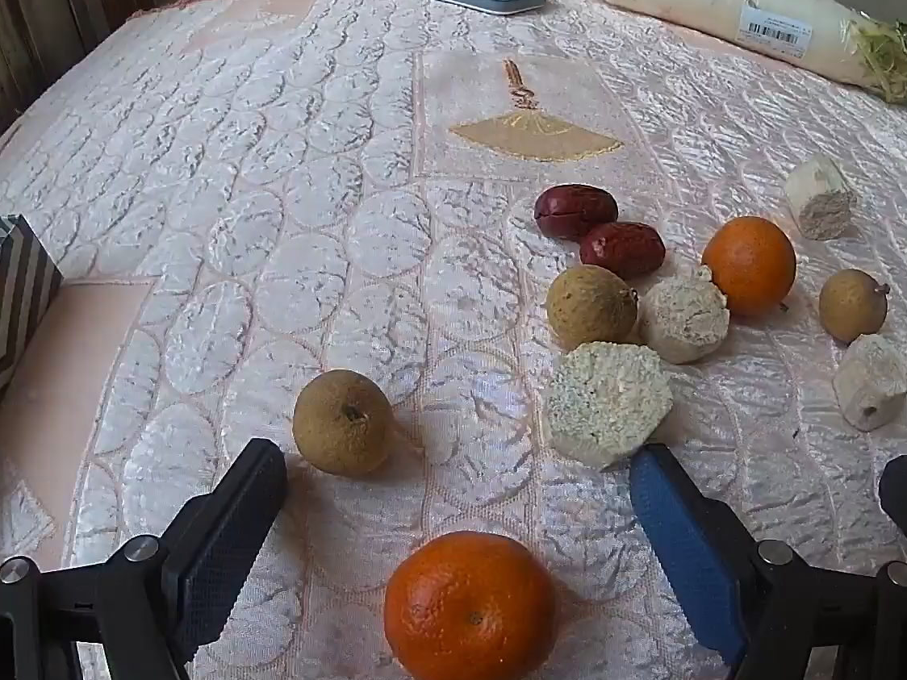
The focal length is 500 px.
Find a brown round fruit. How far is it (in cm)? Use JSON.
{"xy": [340, 411], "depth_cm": 10.5}
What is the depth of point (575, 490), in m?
0.115
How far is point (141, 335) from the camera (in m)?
0.142
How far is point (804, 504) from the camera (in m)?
0.107
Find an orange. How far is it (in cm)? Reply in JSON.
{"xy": [470, 608], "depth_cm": 7.7}
